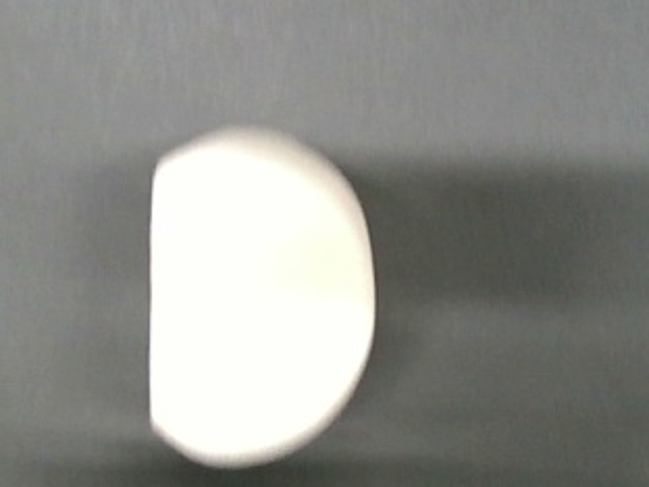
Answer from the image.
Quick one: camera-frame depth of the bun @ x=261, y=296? About 15.4 centimeters.
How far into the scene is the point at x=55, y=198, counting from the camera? About 17.7 centimeters.
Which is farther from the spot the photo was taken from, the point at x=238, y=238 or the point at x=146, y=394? The point at x=146, y=394.
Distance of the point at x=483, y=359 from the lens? About 18.3 centimeters.
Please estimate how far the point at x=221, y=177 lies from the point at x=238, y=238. About 1.2 centimeters.
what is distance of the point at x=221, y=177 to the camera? About 15.0 centimeters.
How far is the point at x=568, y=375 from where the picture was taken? About 18.3 centimeters.
